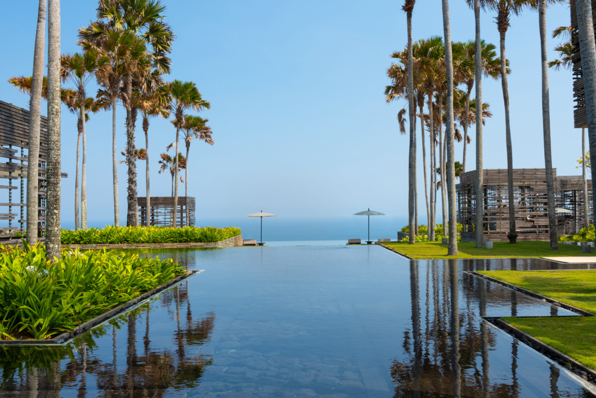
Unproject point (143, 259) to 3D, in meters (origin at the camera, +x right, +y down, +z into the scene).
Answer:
(-4.51, 1.76, 15.61)

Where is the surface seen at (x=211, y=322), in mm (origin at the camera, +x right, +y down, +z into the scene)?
(-1513, 2151, 9364)

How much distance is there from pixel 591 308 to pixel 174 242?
24.2 metres

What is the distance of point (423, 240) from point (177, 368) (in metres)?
32.5

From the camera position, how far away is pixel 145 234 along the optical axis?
30528 mm

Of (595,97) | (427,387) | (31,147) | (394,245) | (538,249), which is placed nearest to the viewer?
(427,387)

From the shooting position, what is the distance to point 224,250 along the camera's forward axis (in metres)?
29.0

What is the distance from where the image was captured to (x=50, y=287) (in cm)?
925

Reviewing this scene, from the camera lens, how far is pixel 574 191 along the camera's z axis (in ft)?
128

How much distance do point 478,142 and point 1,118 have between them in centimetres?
2260

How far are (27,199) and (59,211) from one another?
327cm

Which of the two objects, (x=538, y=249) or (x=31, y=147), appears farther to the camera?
(x=538, y=249)

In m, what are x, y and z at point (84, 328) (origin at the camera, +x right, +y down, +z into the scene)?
(-3.57, 2.16, 9.02)

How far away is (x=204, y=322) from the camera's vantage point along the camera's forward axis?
368 inches

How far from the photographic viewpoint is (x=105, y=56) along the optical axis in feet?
104

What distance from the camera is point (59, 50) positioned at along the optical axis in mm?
13148

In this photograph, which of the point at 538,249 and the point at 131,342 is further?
the point at 538,249

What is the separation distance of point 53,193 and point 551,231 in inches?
864

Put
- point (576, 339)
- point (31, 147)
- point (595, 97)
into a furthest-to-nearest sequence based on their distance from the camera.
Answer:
1. point (31, 147)
2. point (595, 97)
3. point (576, 339)

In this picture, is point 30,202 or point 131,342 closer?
point 131,342

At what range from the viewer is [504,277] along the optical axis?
14901 millimetres

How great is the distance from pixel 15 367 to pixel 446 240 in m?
29.1

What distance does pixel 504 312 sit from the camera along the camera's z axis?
9.97 m
